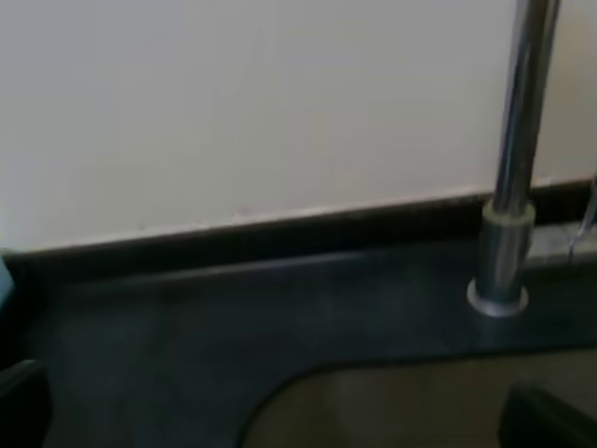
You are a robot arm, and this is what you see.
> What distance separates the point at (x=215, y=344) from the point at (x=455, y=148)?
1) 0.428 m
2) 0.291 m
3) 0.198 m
2
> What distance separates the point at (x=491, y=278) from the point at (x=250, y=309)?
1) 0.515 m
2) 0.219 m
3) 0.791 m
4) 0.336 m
2
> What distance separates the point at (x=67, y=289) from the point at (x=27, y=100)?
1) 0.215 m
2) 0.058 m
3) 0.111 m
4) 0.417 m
1
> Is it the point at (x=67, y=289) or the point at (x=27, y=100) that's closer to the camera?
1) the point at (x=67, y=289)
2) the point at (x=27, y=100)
2
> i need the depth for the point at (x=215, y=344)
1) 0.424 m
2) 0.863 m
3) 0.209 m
1
